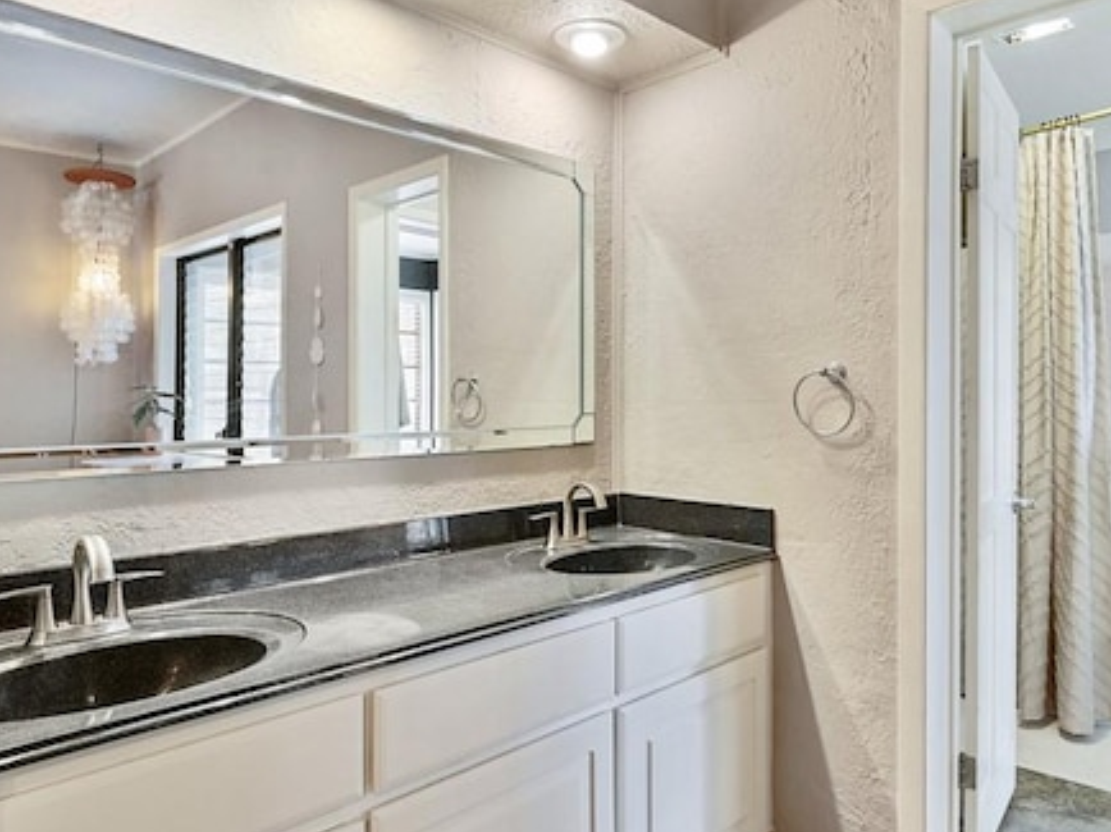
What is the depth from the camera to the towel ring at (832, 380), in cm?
195.8
